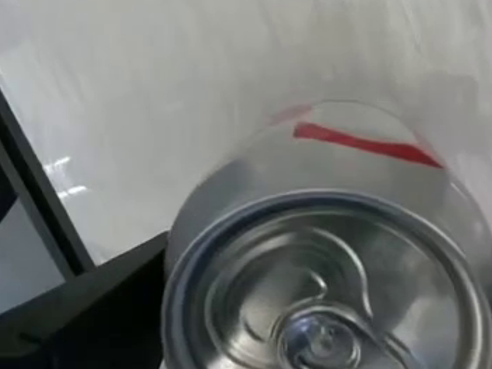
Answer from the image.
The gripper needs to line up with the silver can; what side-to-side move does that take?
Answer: 0.6 cm to the left
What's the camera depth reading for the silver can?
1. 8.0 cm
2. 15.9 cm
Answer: 1
